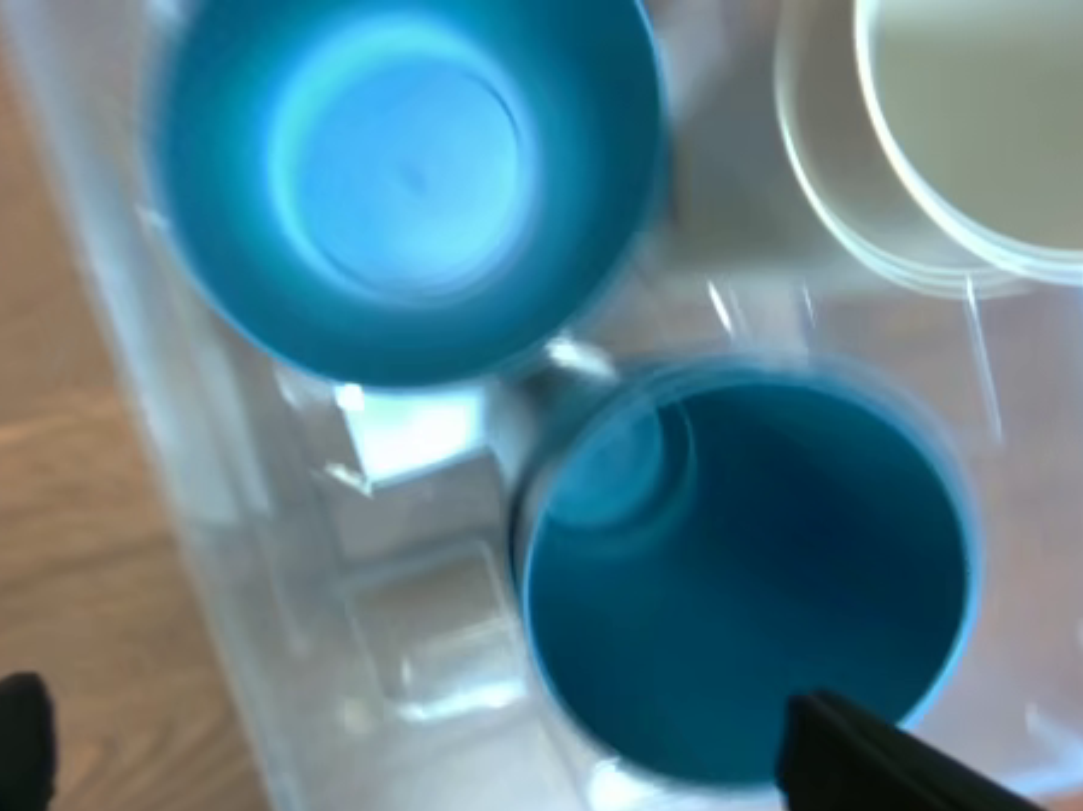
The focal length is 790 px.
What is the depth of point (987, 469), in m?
0.36
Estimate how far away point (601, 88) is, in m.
0.28
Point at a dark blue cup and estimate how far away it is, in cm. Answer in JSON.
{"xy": [404, 148], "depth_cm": 31.3}
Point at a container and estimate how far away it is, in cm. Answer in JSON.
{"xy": [329, 481], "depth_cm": 36.3}
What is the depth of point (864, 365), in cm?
35.8
